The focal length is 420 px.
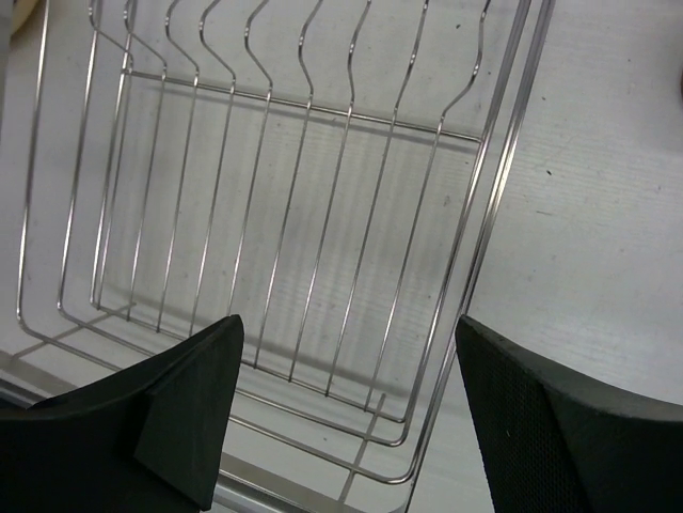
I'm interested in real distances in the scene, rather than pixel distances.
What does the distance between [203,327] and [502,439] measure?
29.8 centimetres

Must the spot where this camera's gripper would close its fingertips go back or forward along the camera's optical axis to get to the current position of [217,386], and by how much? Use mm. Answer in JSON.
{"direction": "back", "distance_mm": 30}

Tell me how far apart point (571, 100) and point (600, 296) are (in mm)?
125

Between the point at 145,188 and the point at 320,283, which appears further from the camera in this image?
the point at 145,188

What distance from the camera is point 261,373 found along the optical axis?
34.2 cm

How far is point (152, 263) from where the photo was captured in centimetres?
36.2

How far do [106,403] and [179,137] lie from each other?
31.3cm

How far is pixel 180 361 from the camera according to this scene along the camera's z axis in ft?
0.327

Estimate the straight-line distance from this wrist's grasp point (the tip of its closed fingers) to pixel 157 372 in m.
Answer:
0.070

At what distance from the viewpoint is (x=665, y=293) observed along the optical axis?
0.840ft

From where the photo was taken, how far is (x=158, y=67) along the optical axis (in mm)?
343

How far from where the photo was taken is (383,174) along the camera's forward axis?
0.298m

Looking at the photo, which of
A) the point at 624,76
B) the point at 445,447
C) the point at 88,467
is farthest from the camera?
the point at 445,447

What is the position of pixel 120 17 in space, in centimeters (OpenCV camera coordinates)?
(-19.4, -20.7, 35.1)

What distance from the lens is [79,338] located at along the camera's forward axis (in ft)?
1.297

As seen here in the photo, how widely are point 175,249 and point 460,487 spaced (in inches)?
11.50

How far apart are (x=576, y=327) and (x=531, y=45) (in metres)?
0.184

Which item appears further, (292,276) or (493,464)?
(292,276)

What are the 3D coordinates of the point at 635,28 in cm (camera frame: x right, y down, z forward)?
(17.1, -14.0, 24.8)

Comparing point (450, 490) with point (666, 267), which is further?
point (450, 490)

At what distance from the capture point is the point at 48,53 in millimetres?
374

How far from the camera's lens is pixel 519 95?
0.884ft

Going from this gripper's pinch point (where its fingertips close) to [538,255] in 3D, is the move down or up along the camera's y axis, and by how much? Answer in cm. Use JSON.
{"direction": "up", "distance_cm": 2.3}

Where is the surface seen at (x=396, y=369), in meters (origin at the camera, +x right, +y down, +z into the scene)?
(0.034, 0.078, 0.308)

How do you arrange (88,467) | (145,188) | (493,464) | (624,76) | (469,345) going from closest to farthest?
(88,467) < (493,464) < (469,345) < (624,76) < (145,188)

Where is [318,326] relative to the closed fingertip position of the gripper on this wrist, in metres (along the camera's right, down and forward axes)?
(-0.023, 0.031, 0.174)

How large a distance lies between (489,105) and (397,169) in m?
0.073
